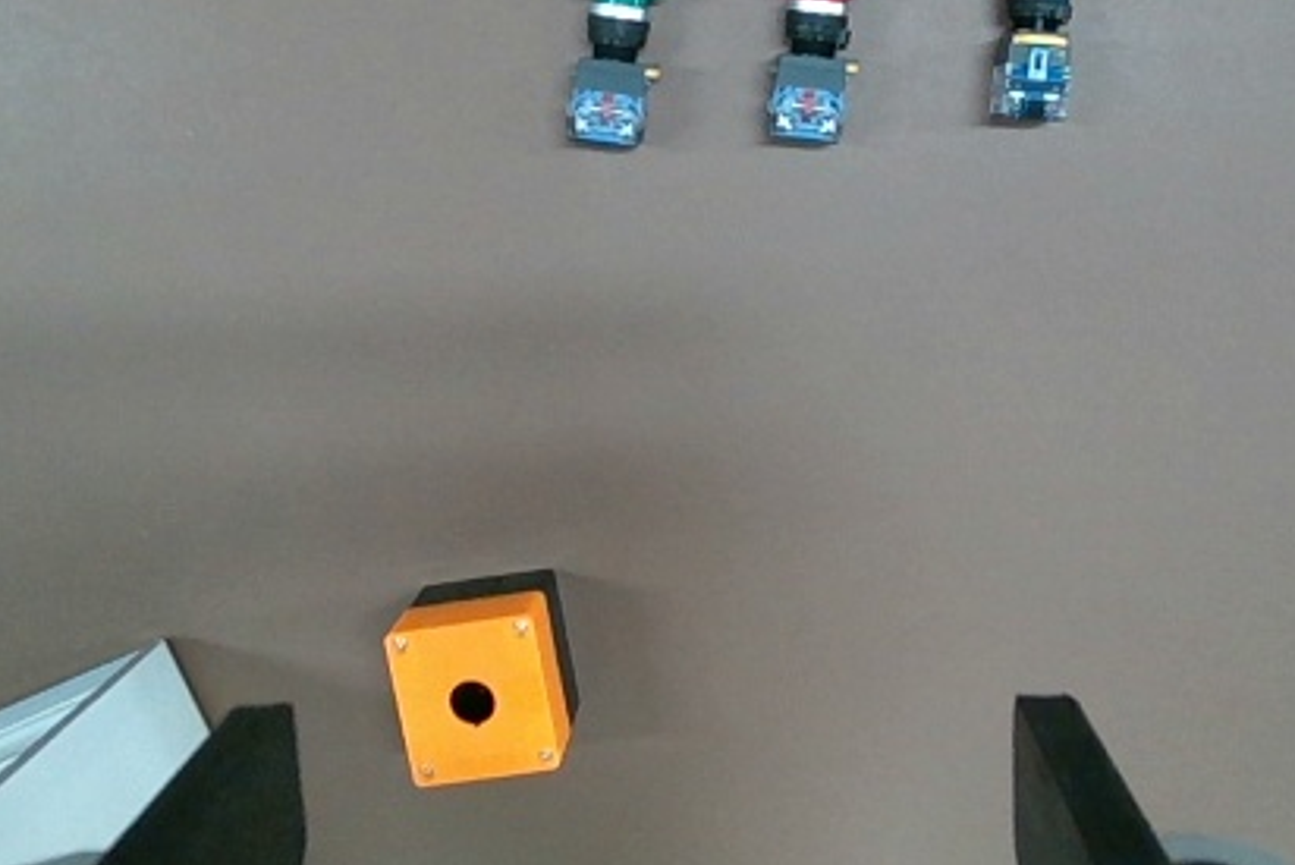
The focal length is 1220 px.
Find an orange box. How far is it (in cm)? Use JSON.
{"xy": [482, 668], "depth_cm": 57.2}
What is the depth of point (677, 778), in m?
0.643
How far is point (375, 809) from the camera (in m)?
0.650
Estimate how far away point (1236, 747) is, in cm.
63.1
